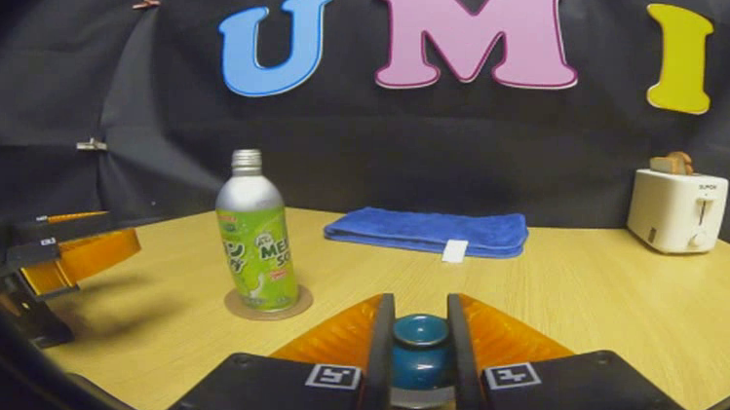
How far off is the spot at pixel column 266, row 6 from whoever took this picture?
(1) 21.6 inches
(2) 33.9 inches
(1) 21.6 inches
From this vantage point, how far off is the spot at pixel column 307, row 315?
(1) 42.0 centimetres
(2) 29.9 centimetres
(2) 29.9 centimetres
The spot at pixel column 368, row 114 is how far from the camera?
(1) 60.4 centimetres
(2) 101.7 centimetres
(1) 60.4 centimetres
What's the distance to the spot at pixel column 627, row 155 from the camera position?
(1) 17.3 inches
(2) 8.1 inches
(1) 17.3 inches
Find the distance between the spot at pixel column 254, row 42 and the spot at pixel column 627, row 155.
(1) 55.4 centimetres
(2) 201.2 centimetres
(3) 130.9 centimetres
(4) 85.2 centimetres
(4) 85.2 centimetres
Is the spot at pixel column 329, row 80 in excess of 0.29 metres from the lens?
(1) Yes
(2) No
(1) Yes
